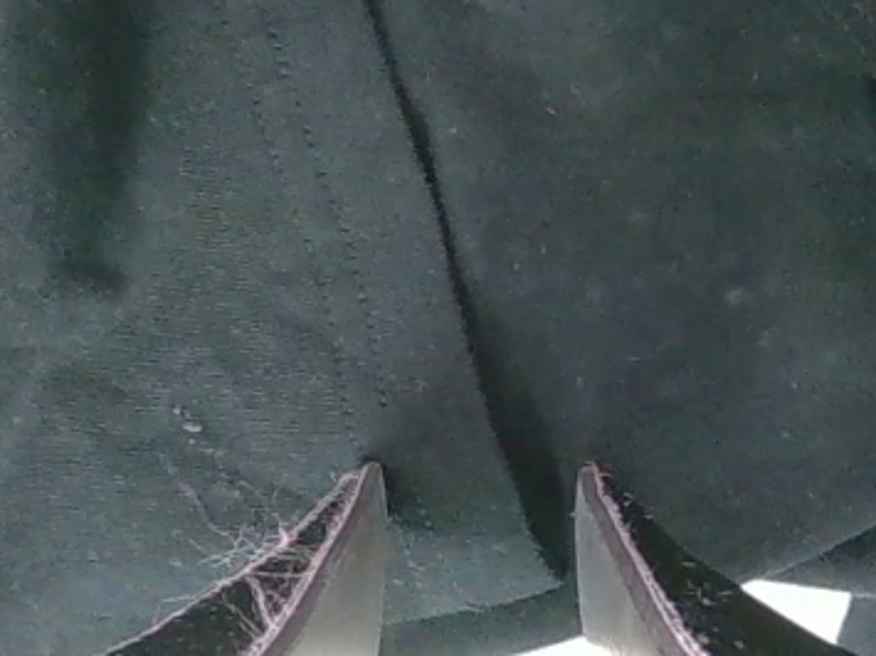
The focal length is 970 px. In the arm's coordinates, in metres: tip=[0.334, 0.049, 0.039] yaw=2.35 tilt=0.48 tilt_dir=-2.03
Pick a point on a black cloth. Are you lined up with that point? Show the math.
Black cloth: pixel (203, 141)
Where the gripper would land: (482, 491)
Offset right in the image ≈ -0.044 m
Offset up in the image ≈ 0.052 m
Image right, in the arm's axes = (cos(yaw), sin(yaw)) = (cos(2.35), sin(2.35)) = (-0.703, 0.711)
Image up, in the arm's axes = (-sin(yaw), cos(yaw)) = (-0.711, -0.703)
Move = offset right × image right + offset up × image up = -0.044 × (-0.703, 0.711) + 0.052 × (-0.711, -0.703) = (-0.006, -0.068) m
Goal = tip + move = (0.334, 0.049) + (-0.006, -0.068) = (0.328, -0.019) m
Distance to move = √((-0.006)² + (-0.068)²) = 0.068 m
Lined up (within 0.02 m)? 0.068 ≥ 0.02, so no
